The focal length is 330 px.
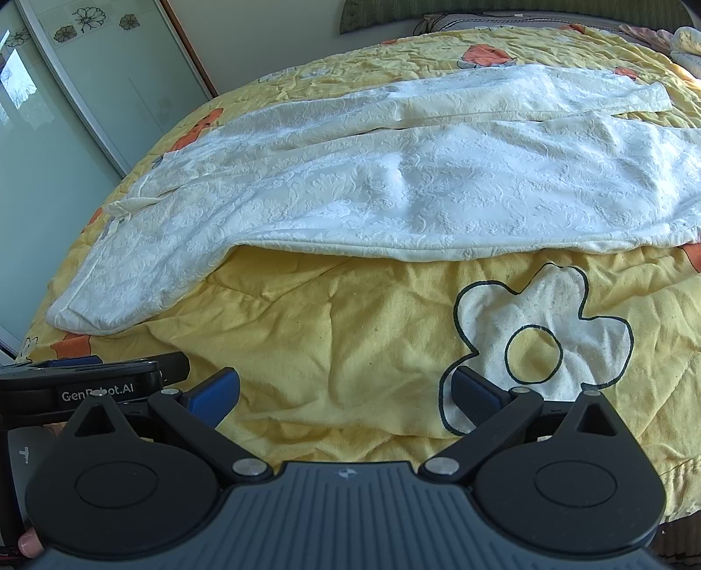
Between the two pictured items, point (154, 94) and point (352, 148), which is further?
point (154, 94)

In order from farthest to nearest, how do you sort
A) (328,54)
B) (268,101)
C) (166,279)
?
(328,54) > (268,101) > (166,279)

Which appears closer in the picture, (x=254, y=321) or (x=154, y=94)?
(x=254, y=321)

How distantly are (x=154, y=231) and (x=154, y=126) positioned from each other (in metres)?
1.07

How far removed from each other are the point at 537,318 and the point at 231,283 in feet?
0.65

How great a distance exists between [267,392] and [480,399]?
0.11 metres

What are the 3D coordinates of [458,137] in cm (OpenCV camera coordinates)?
(9.9, -13.9, 25.5)

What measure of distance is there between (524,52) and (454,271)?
532 mm

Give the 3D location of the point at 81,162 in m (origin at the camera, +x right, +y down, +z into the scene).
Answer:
(-0.864, -0.429, 0.742)

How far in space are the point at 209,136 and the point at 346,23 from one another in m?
1.13

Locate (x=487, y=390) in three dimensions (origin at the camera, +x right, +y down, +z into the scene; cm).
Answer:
(4.6, 3.1, 9.6)

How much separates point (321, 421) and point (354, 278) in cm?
8.5

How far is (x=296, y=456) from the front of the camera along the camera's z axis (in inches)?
5.59

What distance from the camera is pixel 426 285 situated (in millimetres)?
175

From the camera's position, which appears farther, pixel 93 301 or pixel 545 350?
pixel 93 301

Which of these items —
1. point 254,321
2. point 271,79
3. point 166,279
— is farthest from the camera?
point 271,79

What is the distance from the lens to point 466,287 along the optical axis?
0.548 feet

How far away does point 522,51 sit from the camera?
406 mm

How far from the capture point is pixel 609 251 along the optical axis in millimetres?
144

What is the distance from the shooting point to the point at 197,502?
0.148 ft

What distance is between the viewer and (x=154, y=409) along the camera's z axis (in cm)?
7.1

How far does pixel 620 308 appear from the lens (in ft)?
0.42

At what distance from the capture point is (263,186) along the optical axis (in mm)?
290
